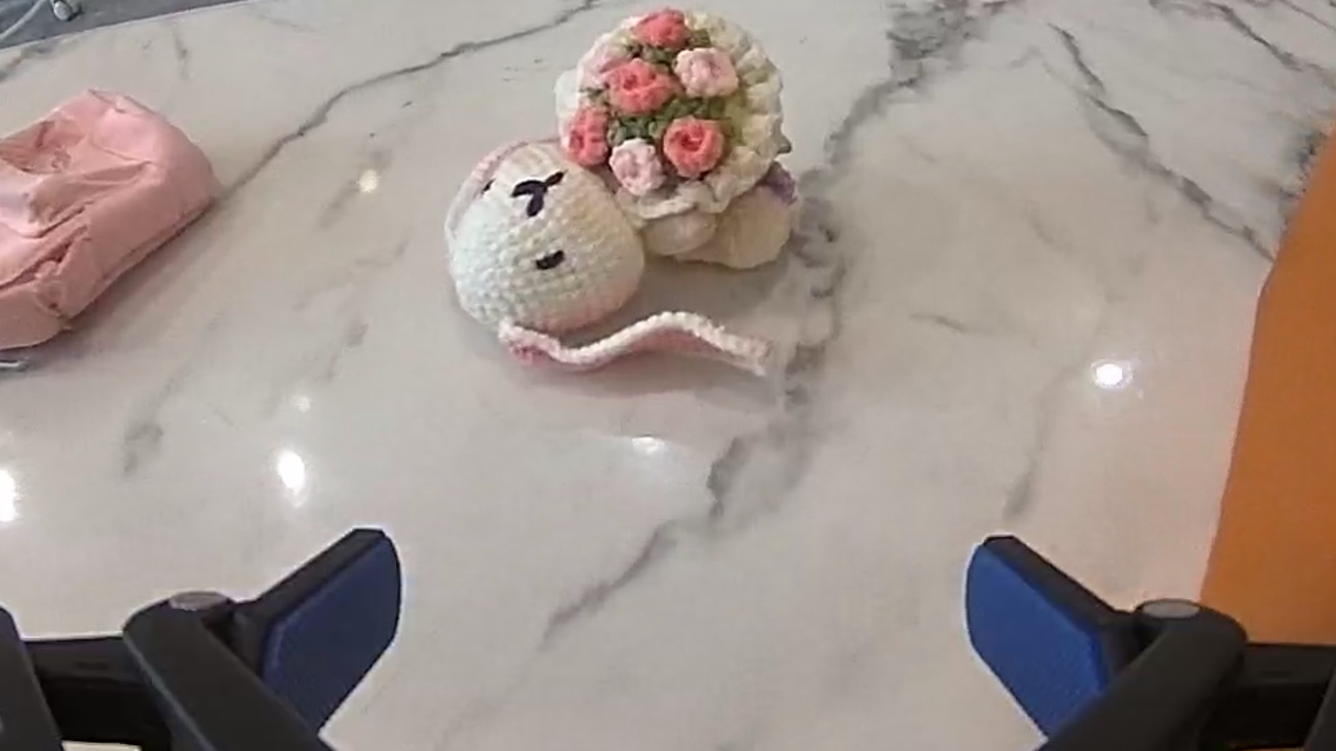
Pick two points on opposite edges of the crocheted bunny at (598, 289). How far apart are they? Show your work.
Actual span: about 4.8 cm
Edges: (530, 359), (642, 245)
Span in the image = sqrt((642 - 530)^2 + (359 - 245)^2) = 160 px
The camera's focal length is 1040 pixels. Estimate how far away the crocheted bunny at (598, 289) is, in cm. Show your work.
Distance from the camera = focal length * actual span / span in the image = 1040 * 4.8 / 160 = 31.2 cm
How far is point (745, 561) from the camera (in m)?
0.274
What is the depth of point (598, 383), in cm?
31.7
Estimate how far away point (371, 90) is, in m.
0.427
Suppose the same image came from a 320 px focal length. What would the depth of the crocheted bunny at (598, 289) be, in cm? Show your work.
Distance from the camera = focal length * actual span / span in the image = 320 * 4.8 / 160 = 9.6 cm
